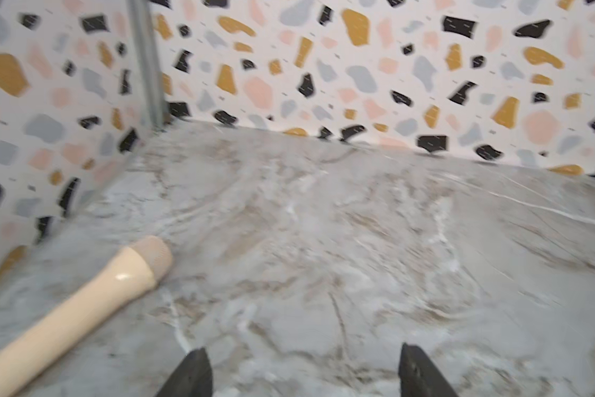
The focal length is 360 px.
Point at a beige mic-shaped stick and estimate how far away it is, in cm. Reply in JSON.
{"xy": [140, 264], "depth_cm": 34.6}
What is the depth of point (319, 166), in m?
0.570
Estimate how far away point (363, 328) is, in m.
0.351
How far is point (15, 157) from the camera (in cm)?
43.4
